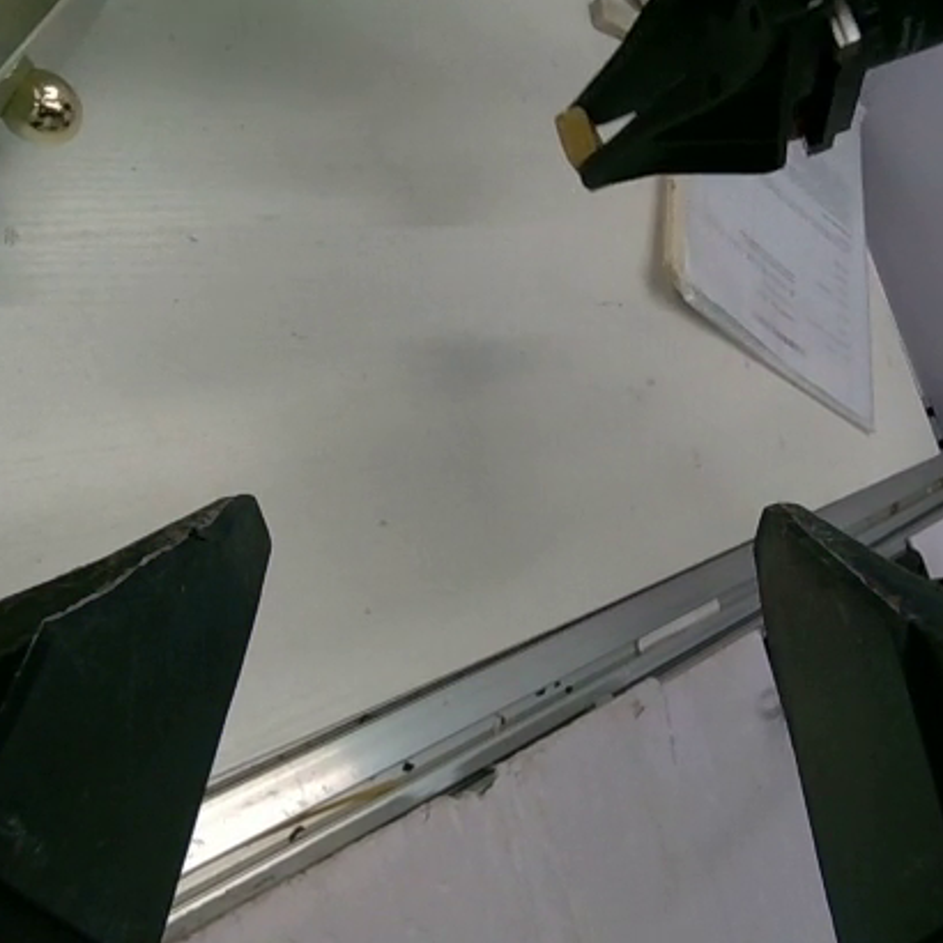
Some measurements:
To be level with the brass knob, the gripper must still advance 0.161 m.
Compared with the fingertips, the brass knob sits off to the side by 0.147 m left.
